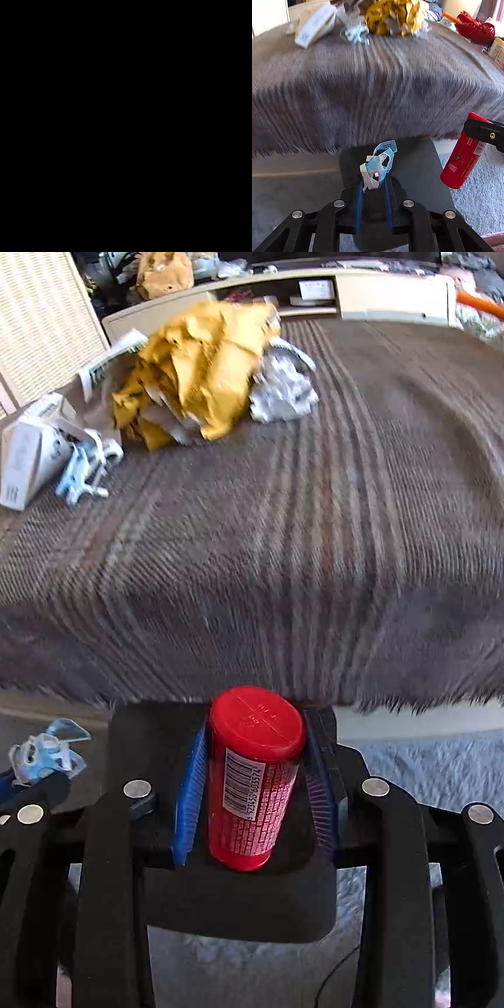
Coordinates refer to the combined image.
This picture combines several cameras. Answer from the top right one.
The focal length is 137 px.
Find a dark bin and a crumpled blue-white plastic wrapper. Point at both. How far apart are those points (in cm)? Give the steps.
Dark bin: pixel (430, 173), depth ≈ 23.6 cm
Crumpled blue-white plastic wrapper: pixel (378, 165), depth ≈ 10.5 cm
Difference across the image ≈ 10.7 cm
Depth difference = 23.6 - 10.5 = 13.1 cm
Straight-line distance = sqrt(difference across the image^2 + depth difference^2) = sqrt(10.7^2 + 13.1^2) = 16.9 cm
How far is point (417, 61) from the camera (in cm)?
13.2
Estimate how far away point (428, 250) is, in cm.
4.2
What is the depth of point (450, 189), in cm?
44.5
